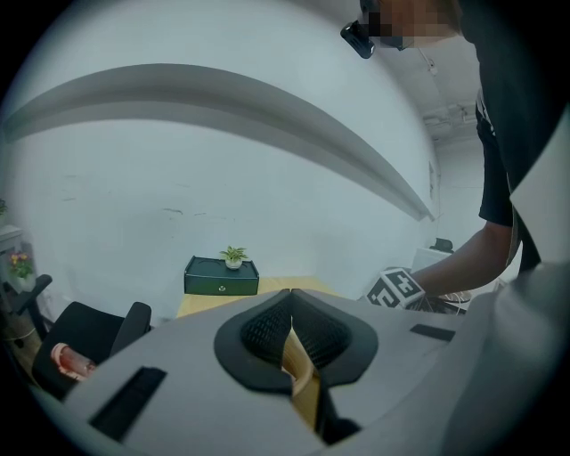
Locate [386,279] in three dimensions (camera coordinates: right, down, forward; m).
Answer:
(0.155, 0.082, 0.174)

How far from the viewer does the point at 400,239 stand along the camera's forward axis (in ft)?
4.229

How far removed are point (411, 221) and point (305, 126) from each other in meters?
1.804

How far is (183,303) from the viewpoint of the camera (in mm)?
294

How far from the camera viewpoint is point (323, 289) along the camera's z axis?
2.055 feet

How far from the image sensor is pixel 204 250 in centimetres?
48.1

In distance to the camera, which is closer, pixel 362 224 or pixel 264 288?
pixel 264 288

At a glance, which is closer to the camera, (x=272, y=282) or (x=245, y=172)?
(x=245, y=172)

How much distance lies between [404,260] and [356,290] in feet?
3.819

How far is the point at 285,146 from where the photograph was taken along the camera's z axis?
56.2 centimetres

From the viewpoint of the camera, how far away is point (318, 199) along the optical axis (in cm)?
68.2

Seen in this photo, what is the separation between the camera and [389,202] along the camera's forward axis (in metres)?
1.043

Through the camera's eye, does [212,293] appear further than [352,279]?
No

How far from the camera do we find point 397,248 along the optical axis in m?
1.292

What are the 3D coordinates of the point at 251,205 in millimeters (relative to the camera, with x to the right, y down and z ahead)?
(-148, -87, 540)

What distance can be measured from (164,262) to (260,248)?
40.7 cm

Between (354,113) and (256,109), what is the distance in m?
0.470
